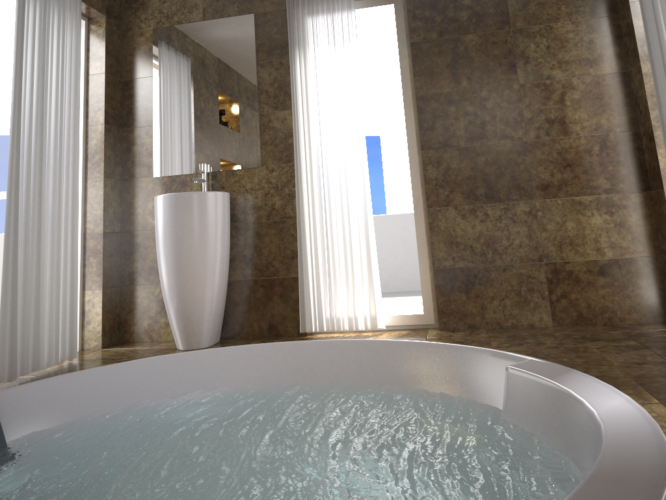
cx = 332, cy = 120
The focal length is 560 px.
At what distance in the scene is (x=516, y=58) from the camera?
3.50m

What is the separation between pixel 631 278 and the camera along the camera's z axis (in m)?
3.15

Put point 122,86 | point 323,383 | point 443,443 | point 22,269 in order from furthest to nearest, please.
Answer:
point 122,86
point 22,269
point 323,383
point 443,443

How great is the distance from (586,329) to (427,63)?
177cm

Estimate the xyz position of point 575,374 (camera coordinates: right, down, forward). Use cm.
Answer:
(61, 64, 143)

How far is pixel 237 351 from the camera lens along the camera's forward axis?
2112 millimetres

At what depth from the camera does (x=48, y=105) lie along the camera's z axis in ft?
10.5

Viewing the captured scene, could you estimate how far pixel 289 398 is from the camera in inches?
72.5

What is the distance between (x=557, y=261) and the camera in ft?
10.6

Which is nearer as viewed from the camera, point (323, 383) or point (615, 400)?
point (615, 400)

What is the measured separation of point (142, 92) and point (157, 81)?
140 mm

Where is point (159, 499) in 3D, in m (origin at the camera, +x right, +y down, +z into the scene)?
(-0.36, 0.78, 1.16)

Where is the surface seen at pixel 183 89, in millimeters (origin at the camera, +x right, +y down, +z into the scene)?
(-1045, -216, 3916)

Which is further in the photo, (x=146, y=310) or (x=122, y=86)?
(x=122, y=86)

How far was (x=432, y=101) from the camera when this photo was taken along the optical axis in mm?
3557

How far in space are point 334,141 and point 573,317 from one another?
173 cm

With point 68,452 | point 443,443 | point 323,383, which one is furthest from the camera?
point 323,383

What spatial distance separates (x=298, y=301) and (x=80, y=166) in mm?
1685

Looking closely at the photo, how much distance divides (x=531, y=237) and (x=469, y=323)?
62 cm

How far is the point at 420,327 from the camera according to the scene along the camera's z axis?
11.3 ft

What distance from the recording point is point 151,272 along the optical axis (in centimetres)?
373

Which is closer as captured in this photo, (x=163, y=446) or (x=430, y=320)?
(x=163, y=446)

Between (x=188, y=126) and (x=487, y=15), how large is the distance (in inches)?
83.4
